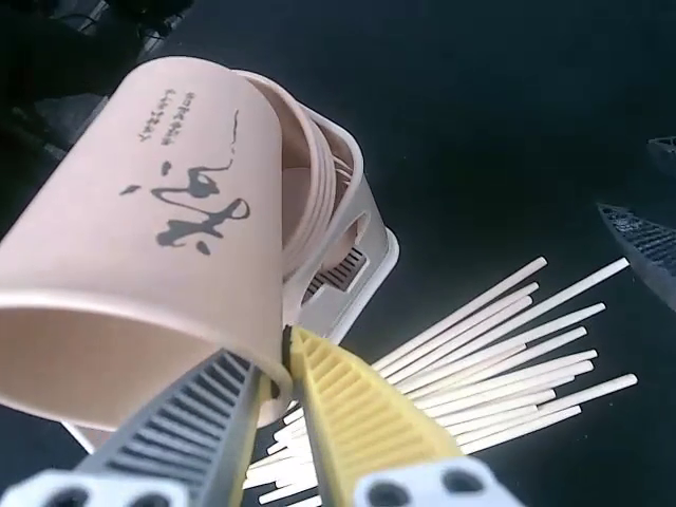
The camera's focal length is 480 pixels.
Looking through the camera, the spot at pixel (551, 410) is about 0.286 meters away.
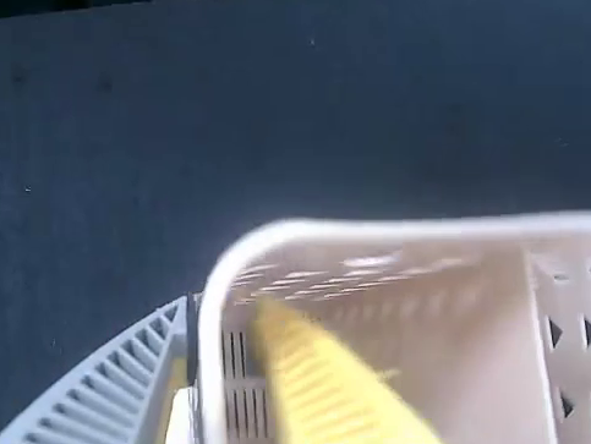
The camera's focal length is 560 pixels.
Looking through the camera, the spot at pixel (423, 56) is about 0.333 meters away.
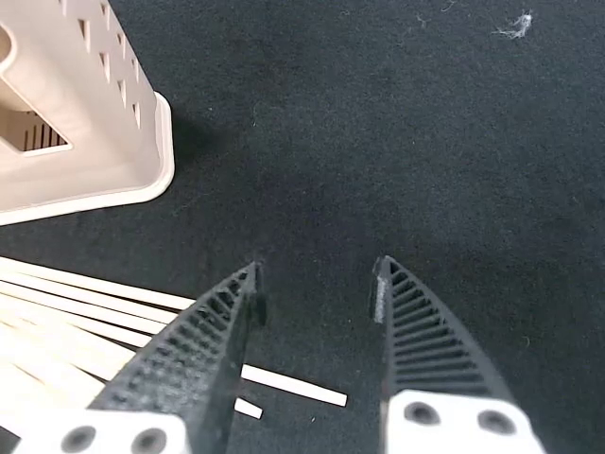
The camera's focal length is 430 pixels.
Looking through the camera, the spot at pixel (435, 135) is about 0.233 meters away.
